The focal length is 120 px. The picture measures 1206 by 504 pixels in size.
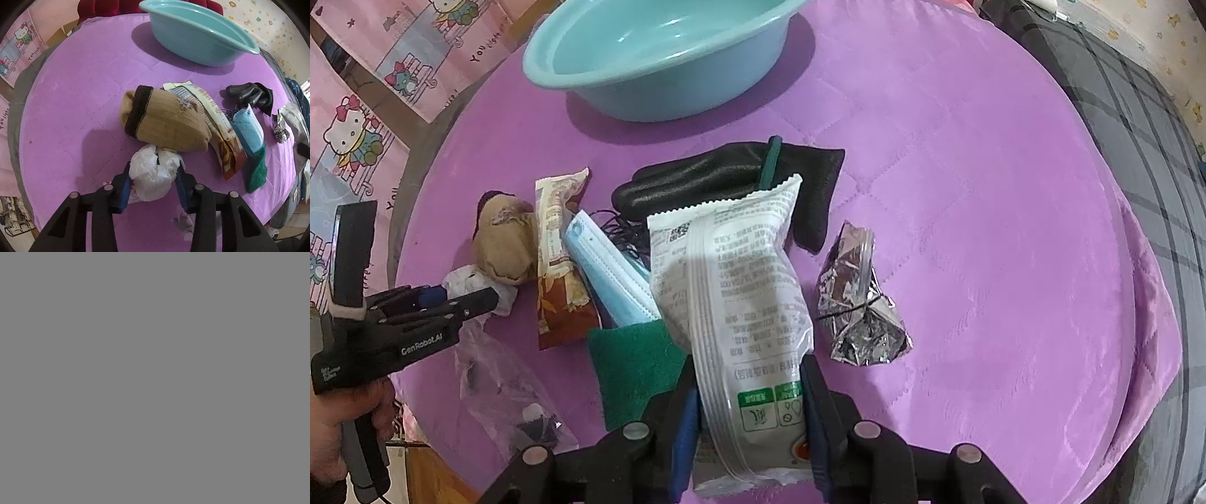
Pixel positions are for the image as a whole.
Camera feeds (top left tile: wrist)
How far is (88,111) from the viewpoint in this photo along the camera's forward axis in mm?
147

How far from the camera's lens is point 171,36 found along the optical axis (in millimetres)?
145

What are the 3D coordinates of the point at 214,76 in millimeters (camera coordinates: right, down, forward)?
(120, -112, 192)

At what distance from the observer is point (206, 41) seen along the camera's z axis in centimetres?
12.0

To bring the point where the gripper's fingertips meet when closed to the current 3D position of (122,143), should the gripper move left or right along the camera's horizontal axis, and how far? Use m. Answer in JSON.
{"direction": "left", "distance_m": 0.036}

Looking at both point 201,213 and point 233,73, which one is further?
point 233,73

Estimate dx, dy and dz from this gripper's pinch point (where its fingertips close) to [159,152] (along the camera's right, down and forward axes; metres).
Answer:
(0.007, -0.017, -0.018)

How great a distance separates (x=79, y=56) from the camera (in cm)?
17.6

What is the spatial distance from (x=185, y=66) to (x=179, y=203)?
22.3 cm

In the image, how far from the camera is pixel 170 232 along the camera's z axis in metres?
0.12

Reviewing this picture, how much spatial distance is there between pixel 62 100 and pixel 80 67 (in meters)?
0.07

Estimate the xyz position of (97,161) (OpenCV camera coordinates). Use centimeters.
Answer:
(-6.8, 3.4, 13.2)

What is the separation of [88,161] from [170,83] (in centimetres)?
15.3

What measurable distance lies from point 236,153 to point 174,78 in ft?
0.48

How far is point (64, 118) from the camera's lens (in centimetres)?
14.0

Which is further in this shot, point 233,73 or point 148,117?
point 233,73

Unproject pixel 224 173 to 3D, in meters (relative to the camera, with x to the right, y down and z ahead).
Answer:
(0.090, 0.049, 0.126)

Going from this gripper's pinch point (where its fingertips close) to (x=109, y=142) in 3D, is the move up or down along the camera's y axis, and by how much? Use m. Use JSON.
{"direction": "up", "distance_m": 0.025}

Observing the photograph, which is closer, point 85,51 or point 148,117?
point 148,117

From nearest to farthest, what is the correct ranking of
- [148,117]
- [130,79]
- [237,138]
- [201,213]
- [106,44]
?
[201,213], [148,117], [237,138], [130,79], [106,44]

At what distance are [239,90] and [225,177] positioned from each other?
144 millimetres

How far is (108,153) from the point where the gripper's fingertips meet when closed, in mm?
56

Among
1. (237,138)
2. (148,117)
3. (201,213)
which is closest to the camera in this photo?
(201,213)

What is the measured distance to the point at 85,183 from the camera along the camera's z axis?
0.12m

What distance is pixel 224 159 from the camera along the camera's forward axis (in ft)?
0.41

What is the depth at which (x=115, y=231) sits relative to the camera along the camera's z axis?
4.31 inches

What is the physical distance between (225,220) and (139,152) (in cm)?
9.2
